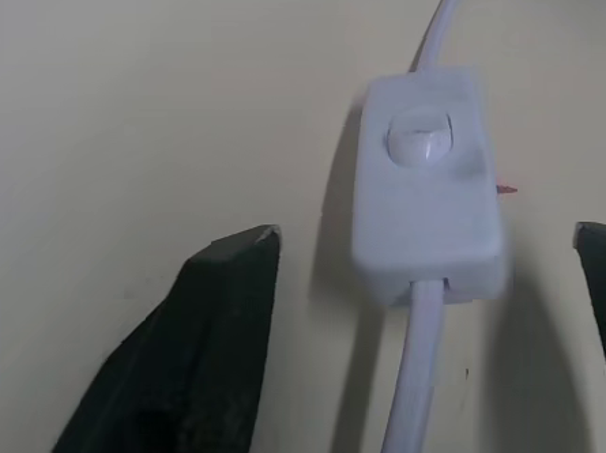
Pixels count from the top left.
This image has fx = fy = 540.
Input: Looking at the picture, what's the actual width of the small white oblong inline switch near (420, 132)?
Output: 1.2cm
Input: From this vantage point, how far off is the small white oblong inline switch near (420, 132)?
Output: 10.2cm
